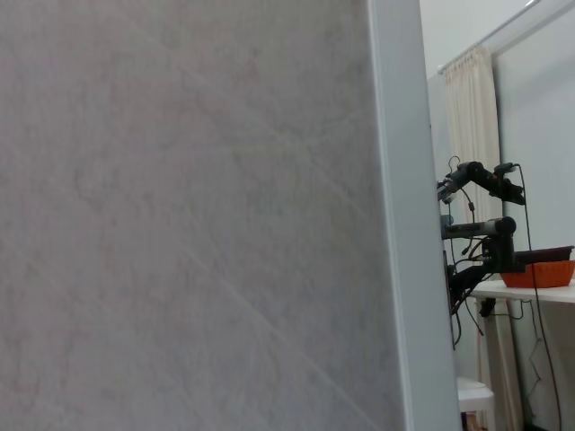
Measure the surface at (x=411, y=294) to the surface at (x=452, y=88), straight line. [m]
around 2.942 m
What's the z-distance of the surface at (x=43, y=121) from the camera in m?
around 0.524 m
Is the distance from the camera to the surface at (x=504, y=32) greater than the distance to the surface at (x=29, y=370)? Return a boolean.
true
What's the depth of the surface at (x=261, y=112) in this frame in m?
around 0.569 m
